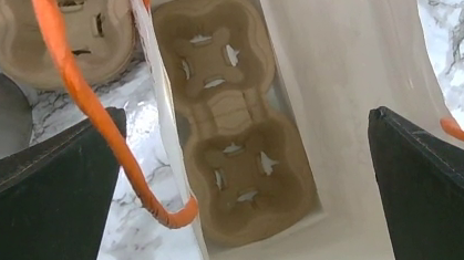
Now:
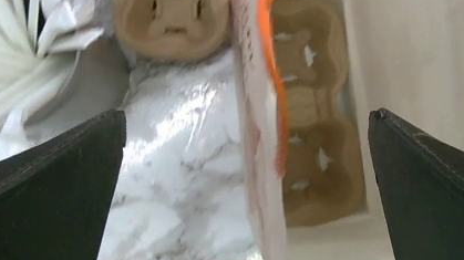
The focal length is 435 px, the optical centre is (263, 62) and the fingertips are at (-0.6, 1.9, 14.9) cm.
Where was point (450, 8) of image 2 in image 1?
out of view
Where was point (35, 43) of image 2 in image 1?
out of view
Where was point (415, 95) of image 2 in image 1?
[347, 78]
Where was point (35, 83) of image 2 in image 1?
out of view
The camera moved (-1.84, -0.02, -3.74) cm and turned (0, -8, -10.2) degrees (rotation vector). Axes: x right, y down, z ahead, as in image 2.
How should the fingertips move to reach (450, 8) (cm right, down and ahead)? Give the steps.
Match in image 1: out of view, so can't triangulate
Estimated depth ≈ 24.1 cm
Right of the camera = (x - centre x) × depth / focal length = (450 - 263) × 24.1 / 435 = 10.4 cm
Down from the camera = (y - centre y) × depth / focal length = (8 - 62) × 24.1 / 435 = -3.0 cm
From the fingertips = (right, down, depth) - fingertips = (10.4, -3.0, 24.1) - (-0.6, 1.9, 14.9) = (11.0, -4.9, 9.2) cm
Would closing now pinch that exact spot? no
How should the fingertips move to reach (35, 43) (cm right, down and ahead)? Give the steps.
Match in image 1: out of view, so can't triangulate
Estimated depth ≈ 29.0 cm
Right of the camera = (x - centre x) × depth / focal length = (35 - 263) × 29.0 / 435 = -15.2 cm
Down from the camera = (y - centre y) × depth / focal length = (43 - 62) × 29.0 / 435 = -1.3 cm
From the fingertips = (right, down, depth) - fingertips = (-15.2, -1.3, 29.0) - (-0.6, 1.9, 14.9) = (-14.6, -3.2, 14.1) cm
Would closing now pinch that exact spot? no
